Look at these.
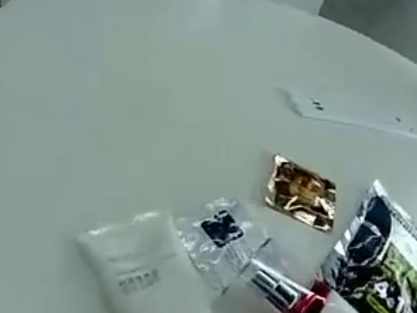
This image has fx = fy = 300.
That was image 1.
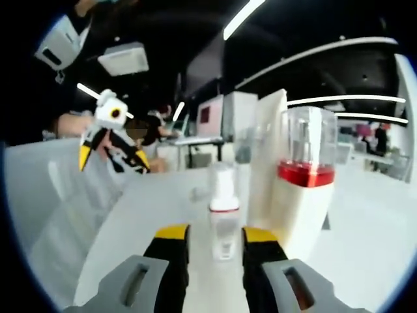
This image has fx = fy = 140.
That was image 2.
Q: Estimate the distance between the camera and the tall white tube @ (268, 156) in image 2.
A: That's 118 mm.
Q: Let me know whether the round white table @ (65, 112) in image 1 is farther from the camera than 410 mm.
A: No
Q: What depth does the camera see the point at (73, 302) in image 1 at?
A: It's roughly 137 mm from the lens.
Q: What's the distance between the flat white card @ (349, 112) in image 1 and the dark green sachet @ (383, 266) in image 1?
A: Best guess: 237 mm.
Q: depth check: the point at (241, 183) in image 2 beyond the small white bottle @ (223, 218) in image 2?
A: Yes
